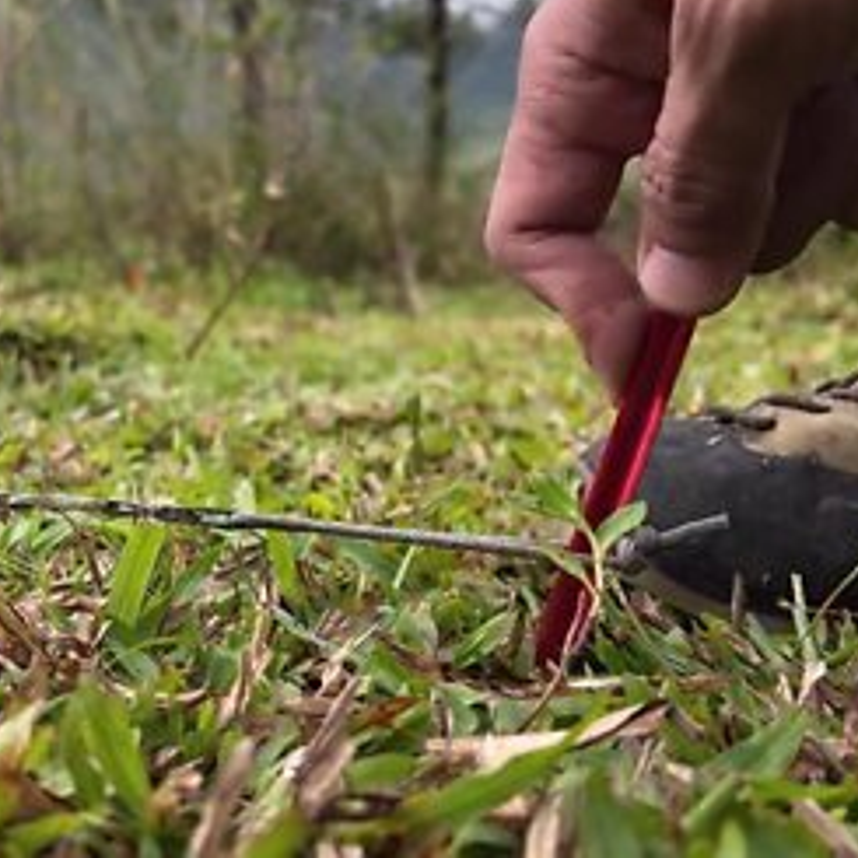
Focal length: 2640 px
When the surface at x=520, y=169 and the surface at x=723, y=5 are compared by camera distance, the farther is the surface at x=520, y=169.
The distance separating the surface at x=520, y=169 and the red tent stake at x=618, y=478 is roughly 0.08 m.
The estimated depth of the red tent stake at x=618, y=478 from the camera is 0.67 m.
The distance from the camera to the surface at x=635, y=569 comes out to 0.73 m.
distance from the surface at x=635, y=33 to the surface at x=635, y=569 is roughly 0.16 m
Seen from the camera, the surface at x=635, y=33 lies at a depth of 0.64 m.
